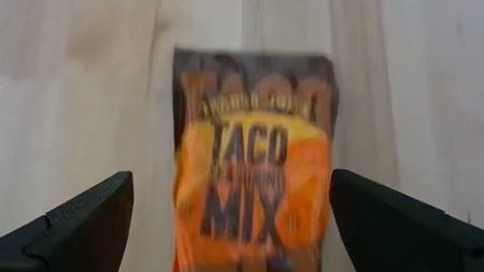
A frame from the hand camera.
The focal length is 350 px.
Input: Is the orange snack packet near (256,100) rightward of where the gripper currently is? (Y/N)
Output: Y
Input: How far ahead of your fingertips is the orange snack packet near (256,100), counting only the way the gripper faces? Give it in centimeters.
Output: Measured along the approach axis, the fingertips are short of the orange snack packet near (256,100) by 5.8 centimeters.
